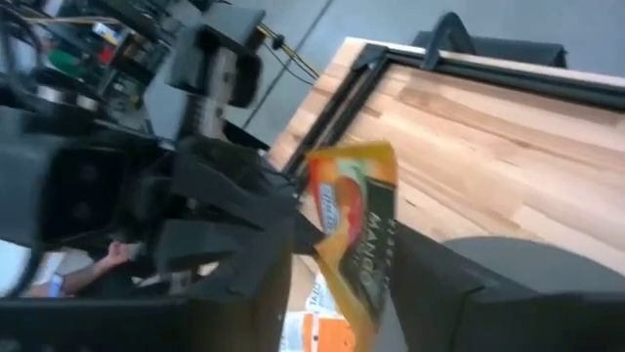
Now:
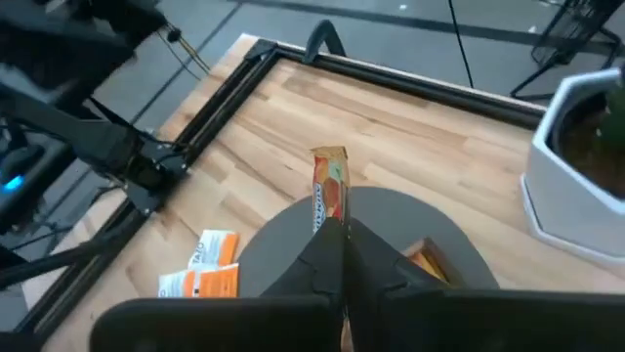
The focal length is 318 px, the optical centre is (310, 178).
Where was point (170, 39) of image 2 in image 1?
[274, 46]
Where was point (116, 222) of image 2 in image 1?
hidden
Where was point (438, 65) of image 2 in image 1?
[600, 17]
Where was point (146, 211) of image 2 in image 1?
hidden
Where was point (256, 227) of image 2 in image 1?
hidden
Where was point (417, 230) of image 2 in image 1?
hidden
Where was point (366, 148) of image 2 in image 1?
[515, 183]
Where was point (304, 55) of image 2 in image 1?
[422, 59]
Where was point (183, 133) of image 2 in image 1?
[292, 158]
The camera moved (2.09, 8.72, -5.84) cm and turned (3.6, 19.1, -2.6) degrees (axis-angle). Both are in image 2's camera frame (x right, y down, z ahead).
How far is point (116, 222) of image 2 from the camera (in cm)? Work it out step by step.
Same point in image 1: hidden, so can't triangulate
Depth by eye ≈ 62.6 cm
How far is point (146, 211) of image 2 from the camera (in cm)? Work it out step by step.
Same point in image 1: hidden, so can't triangulate
Depth by eye ≈ 59.1 cm
